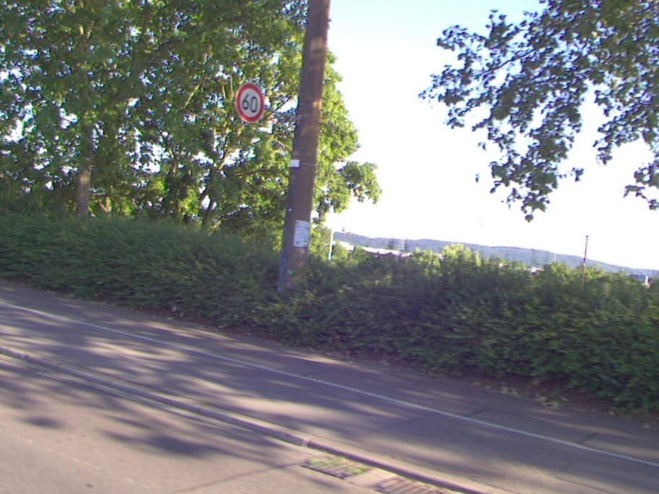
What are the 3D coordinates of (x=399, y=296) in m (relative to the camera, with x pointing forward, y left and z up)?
(10.81, -1.08, -0.73)

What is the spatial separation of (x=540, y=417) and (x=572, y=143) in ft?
16.9

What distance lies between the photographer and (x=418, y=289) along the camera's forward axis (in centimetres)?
1061

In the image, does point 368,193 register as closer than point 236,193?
No

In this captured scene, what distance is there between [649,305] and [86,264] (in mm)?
10356

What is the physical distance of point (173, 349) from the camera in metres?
9.89

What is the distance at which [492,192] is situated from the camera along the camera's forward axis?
1115 centimetres

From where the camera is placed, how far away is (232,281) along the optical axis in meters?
12.5

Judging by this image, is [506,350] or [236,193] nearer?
[506,350]

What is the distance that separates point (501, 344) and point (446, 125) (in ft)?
14.9

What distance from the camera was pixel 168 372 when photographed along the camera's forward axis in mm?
8328

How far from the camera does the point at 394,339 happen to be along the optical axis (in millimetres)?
10424

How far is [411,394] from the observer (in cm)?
854

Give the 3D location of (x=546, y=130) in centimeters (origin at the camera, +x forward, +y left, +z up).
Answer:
(1094, -338, 174)

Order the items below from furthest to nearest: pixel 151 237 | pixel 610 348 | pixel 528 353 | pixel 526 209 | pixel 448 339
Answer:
pixel 151 237, pixel 526 209, pixel 448 339, pixel 528 353, pixel 610 348

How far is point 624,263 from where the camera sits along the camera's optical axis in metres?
9.41

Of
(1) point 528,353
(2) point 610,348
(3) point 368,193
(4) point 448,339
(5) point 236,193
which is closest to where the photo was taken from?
(2) point 610,348

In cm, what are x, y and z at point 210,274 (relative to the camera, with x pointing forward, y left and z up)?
(1283, 207, -47)

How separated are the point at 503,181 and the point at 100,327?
21.4 feet

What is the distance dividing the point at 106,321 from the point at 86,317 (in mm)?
437

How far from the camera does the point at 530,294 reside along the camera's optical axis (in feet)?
32.1

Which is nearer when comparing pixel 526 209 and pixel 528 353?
pixel 528 353

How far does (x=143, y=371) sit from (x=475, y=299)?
4.48 metres
